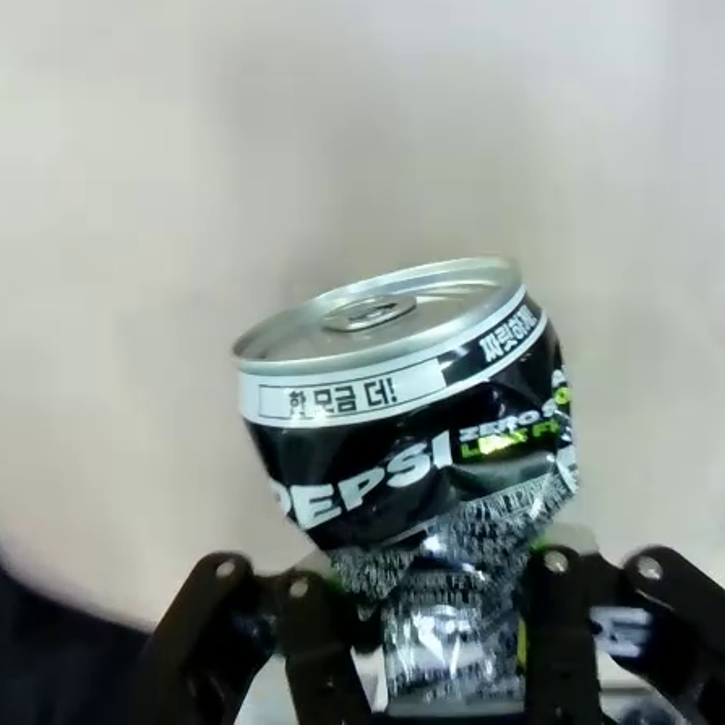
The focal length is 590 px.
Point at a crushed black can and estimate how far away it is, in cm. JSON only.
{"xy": [403, 417], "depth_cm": 10.0}
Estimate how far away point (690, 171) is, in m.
0.141
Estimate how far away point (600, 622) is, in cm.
9.7
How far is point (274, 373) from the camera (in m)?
0.105
